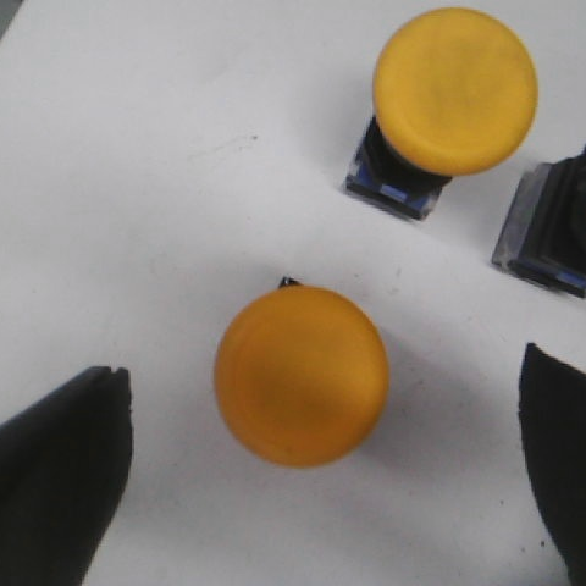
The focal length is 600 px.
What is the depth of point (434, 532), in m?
0.20
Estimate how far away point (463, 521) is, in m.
0.20
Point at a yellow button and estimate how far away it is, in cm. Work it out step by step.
Position in the image: (454, 84)
Endpoints: (374, 92), (536, 92)
Size in pixels = 536 - 374 = 162 px
True size ~ 3.7 cm
Depth = focal length * true size / size in pixels = 600 * 3.7 / 162 = 13.7 cm
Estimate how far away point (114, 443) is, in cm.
9.6
